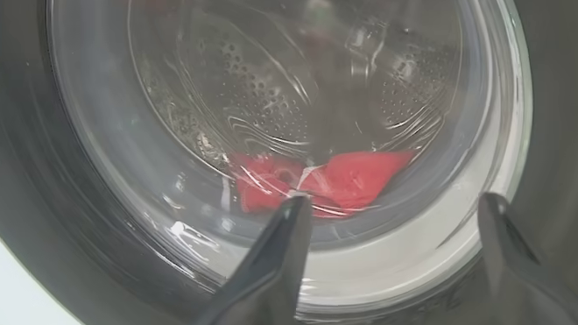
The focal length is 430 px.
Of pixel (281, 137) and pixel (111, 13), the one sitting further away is pixel (281, 137).
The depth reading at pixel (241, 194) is 17.0 in.
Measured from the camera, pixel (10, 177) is 14.1 in away.
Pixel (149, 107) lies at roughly 15.8 in from the camera.
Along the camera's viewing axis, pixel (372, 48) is 14.2 in out.
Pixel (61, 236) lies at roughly 14.9 in from the camera.
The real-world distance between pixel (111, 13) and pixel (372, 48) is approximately 7.9 in.
